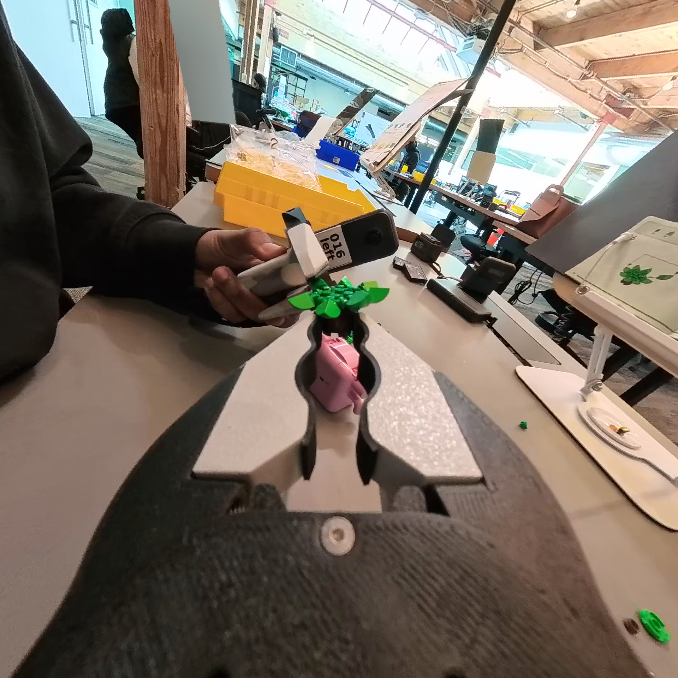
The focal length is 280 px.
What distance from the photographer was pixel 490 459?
67mm

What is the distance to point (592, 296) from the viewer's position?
13.04 inches

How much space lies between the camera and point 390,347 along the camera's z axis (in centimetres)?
10.5

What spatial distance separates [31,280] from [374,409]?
11.46 inches

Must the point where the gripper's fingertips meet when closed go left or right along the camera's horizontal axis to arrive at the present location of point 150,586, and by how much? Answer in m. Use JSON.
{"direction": "left", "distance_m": 0.029}

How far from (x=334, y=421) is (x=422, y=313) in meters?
0.31

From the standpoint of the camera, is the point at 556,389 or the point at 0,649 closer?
the point at 0,649

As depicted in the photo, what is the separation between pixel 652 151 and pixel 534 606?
0.59 m

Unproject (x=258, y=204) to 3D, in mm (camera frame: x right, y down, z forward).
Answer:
(-144, -241, 510)

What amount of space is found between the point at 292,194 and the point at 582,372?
611mm

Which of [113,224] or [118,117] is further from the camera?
[118,117]

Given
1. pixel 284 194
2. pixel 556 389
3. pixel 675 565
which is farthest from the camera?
pixel 284 194

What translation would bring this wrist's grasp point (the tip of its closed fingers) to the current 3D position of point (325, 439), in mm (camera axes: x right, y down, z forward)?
(-11, 97, 80)

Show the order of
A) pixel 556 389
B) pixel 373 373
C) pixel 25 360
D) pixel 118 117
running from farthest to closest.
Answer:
pixel 118 117
pixel 556 389
pixel 25 360
pixel 373 373

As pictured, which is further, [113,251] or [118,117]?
[118,117]

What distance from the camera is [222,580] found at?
0.146 ft

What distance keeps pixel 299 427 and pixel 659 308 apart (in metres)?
0.41

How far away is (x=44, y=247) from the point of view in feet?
0.76

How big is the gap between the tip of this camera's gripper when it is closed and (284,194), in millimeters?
435

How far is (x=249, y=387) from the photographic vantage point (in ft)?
0.28

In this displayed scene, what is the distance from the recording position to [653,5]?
3.58 meters

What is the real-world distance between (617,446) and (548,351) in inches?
9.02

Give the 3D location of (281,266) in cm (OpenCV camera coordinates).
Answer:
(-4.2, -5.3, 21.0)

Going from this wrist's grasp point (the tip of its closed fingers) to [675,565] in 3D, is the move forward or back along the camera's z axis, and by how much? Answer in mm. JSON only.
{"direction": "forward", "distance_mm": 91}

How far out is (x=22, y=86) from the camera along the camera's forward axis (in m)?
0.20

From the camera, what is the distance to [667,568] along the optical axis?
239 mm

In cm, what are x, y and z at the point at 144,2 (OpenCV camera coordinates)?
(-84.2, -146.0, 123.5)
